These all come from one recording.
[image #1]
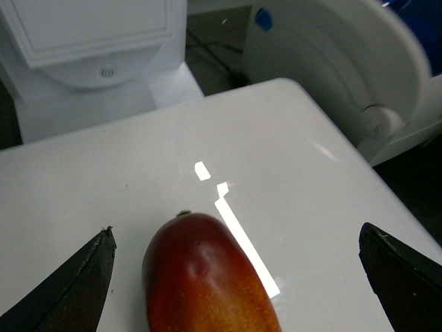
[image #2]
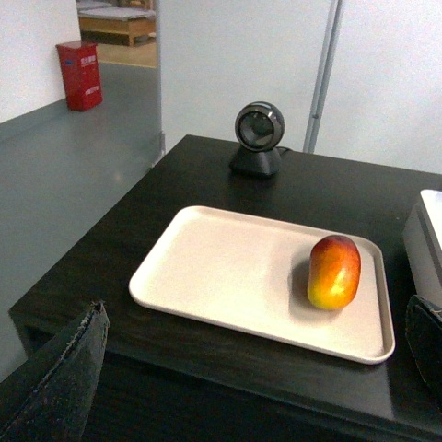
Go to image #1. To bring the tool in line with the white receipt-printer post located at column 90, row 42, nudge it left.
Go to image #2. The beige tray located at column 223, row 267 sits 39.1 centimetres from the gripper's fingertips.
